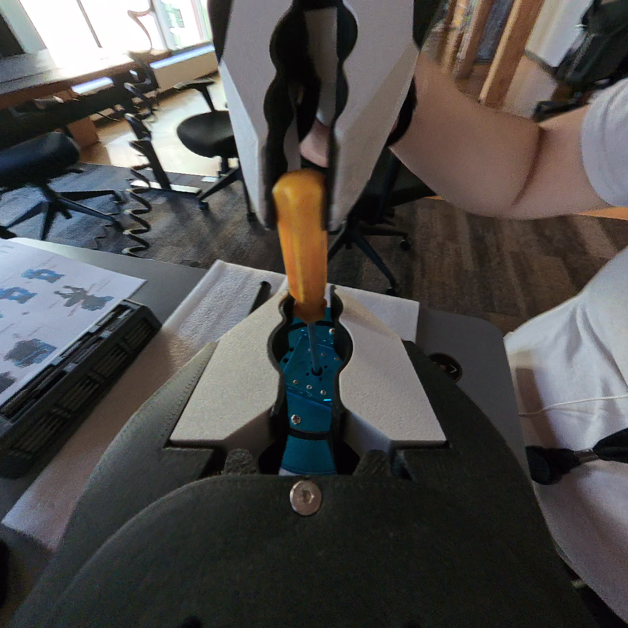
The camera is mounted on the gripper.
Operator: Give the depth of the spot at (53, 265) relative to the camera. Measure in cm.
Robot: 38.0 cm
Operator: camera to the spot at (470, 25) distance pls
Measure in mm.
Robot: 3663 mm
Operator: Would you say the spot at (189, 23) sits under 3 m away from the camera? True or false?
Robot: false
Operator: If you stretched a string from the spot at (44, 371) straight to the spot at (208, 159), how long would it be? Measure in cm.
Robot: 267.5 cm
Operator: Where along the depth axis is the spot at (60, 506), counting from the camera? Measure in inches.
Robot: 8.0 in
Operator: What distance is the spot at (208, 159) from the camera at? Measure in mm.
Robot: 2377 mm
